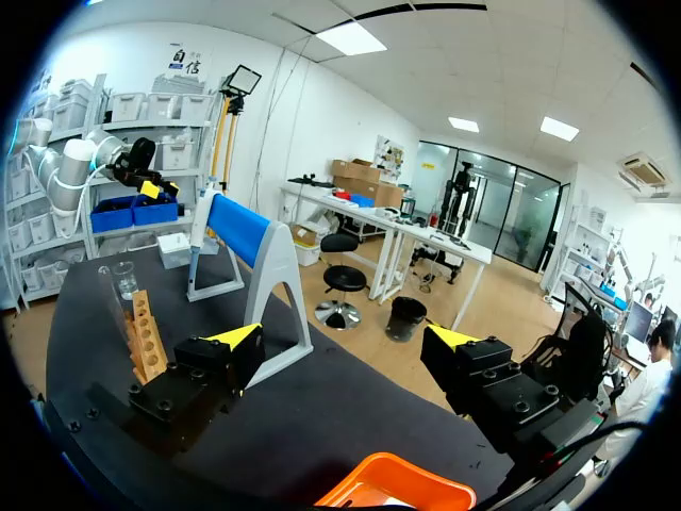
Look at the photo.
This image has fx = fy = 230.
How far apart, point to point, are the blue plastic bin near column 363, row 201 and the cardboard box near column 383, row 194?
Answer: 115.5 cm
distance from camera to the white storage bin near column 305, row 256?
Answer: 234.6 cm
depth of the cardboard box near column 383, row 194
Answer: 326.1 cm
